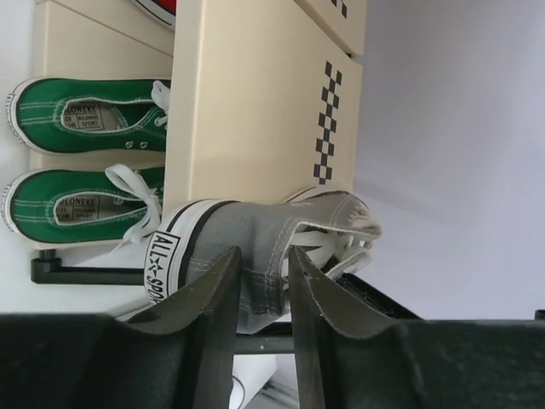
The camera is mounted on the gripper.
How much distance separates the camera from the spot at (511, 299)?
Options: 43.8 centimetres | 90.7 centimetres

43.8 centimetres

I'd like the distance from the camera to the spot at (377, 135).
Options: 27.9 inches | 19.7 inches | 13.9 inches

19.7 inches

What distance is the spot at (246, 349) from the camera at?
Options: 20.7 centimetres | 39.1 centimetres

20.7 centimetres

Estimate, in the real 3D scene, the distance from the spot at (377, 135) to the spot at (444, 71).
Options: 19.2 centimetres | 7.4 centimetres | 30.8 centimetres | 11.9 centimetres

11.9 centimetres

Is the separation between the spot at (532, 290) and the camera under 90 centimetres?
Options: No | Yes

Yes

